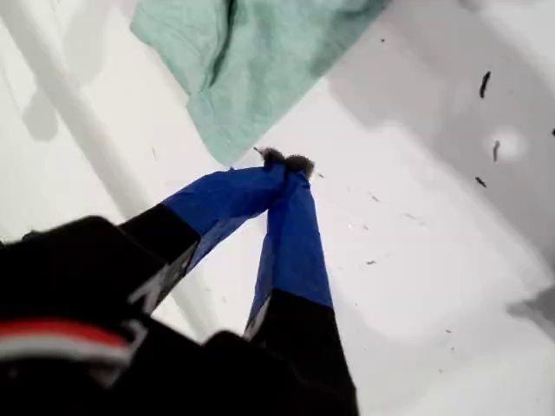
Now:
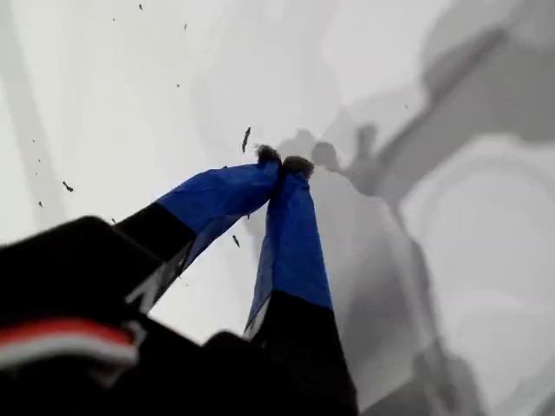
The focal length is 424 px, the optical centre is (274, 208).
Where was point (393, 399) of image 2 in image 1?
out of view
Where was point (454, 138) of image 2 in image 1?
out of view
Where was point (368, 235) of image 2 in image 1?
out of view
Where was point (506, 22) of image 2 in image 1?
out of view
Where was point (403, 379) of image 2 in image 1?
out of view
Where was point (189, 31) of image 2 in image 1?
out of view
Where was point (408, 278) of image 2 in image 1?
out of view
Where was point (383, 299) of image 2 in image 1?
out of view
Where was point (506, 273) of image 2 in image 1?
out of view
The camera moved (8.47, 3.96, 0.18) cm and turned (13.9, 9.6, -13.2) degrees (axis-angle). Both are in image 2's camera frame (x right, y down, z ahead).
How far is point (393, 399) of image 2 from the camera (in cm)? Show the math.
Match in image 1: out of view, so can't triangulate
Depth by eye ≈ 18.2 cm
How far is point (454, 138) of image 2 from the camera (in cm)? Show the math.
Match in image 1: out of view, so can't triangulate
Depth by eye ≈ 15.1 cm
